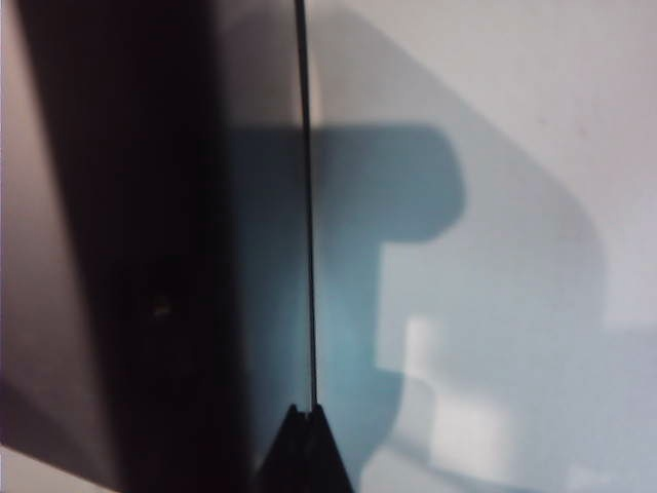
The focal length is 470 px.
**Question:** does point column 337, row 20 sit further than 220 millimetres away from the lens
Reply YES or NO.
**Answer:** NO

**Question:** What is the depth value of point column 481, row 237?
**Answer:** Roughly 106 millimetres

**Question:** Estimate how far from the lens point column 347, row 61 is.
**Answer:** Roughly 101 millimetres

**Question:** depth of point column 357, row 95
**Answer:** Roughly 103 millimetres

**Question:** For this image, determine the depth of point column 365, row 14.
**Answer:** Roughly 97 millimetres

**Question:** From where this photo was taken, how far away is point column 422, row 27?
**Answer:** Roughly 94 millimetres

